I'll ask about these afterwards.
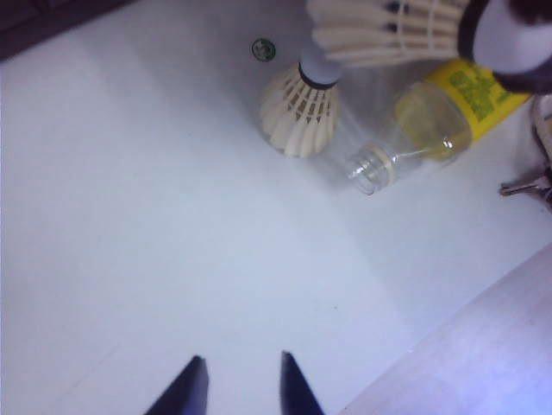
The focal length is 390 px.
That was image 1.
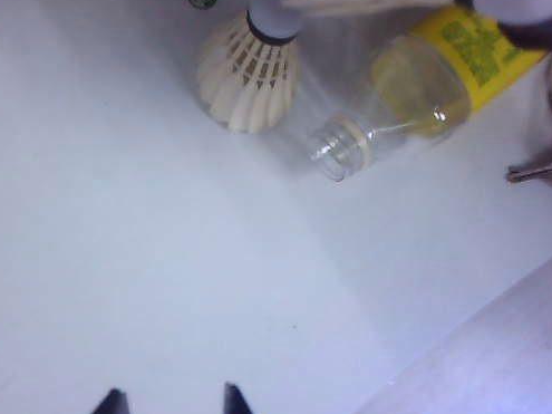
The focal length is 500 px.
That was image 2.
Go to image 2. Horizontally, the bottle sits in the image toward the right.
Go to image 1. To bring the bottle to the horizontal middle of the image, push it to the left.
